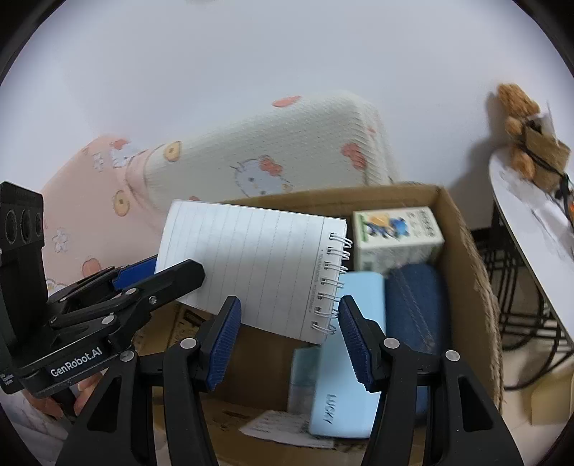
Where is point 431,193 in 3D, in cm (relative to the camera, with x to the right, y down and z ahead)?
(15.4, -5.0, 19.7)

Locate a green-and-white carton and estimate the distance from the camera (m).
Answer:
(395, 233), 0.198 m

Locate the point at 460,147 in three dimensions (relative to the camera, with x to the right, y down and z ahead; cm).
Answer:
(47.9, -25.5, 42.8)

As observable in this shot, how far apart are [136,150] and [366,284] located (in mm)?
680

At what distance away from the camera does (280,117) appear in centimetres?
35.2

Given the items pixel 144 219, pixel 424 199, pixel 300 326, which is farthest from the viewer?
pixel 144 219

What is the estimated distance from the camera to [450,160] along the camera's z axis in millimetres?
469

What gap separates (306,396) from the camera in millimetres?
212

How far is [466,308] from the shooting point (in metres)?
0.132

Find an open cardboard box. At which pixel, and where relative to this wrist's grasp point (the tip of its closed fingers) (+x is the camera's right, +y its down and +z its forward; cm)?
(452,215), offset (15.6, -6.0, 3.7)

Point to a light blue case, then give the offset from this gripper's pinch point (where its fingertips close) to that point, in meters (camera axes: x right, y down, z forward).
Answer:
(344, 394), offset (0.049, 0.097, 0.023)

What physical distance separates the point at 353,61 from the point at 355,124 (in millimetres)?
235

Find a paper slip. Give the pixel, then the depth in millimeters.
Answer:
(280, 427), 162 millimeters

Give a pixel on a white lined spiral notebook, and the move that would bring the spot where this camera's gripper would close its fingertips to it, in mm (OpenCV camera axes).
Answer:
(258, 265), offset (-21, -19, 23)

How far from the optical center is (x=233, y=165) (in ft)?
1.444

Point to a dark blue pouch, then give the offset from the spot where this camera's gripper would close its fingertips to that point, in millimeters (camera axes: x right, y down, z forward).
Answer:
(416, 305), offset (120, 24, 45)

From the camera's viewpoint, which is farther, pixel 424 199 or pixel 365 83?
pixel 365 83

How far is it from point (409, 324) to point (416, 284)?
0.134 feet

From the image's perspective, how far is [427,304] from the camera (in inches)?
6.70

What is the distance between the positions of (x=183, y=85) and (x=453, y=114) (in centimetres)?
68.1

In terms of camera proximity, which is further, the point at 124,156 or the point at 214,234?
the point at 124,156

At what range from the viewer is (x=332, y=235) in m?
0.144

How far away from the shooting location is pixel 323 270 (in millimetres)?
141
